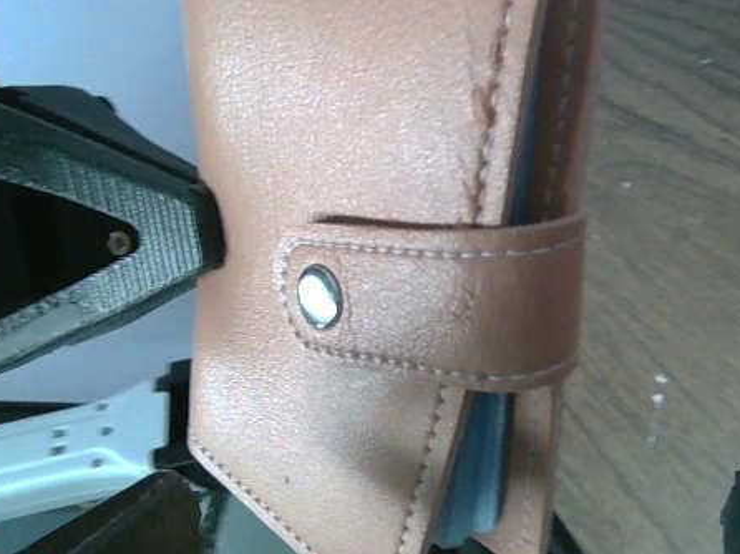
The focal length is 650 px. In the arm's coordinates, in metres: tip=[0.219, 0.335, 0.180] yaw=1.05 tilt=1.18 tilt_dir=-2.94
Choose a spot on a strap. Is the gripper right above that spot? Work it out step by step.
Strap: at (467, 306)
Spot straight below the gripper: (462, 510)
Offset right in the image ≈ 0.020 m
Offset up in the image ≈ 0.024 m
Image right, in the arm's axes = (cos(yaw), sin(yaw)) = (cos(1.05), sin(1.05)) = (0.498, 0.867)
Image up, in the arm's axes = (-sin(yaw), cos(yaw)) = (-0.867, 0.498)
Move = offset right × image right + offset up × image up = 0.020 × (0.498, 0.867) + 0.024 × (-0.867, 0.498) = (-0.011, 0.029) m
Target = tip + move = (0.219, 0.335) + (-0.011, 0.029) = (0.208, 0.364) m
Length of the move = √((-0.011)² + 0.029²) = 0.031 m
Lined up (within 0.02 m)? 0.031 ≥ 0.02, so no
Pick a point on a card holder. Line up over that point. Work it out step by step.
Card holder: at (364, 45)
Spot straight below the gripper: (462, 510)
Offset right in the image ≈ 0.019 m (as if seen from straight overhead; perspective puts the point's pixel left of the landing spot)
Offset up in the image ≈ 0.057 m
Image right, in the arm's axes = (cos(yaw), sin(yaw)) = (cos(1.05), sin(1.05)) = (0.498, 0.867)
Image up, in the arm's axes = (-sin(yaw), cos(yaw)) = (-0.867, 0.498)
Move = offset right × image right + offset up × image up = 0.019 × (0.498, 0.867) + 0.057 × (-0.867, 0.498) = (-0.040, 0.045) m
Target = tip + move = (0.219, 0.335) + (-0.040, 0.045) = (0.179, 0.380) m
Length of the move = √((-0.040)² + 0.045²) = 0.060 m
Lined up to begin with (within 0.02 m)? 0.060 ≥ 0.02, so no
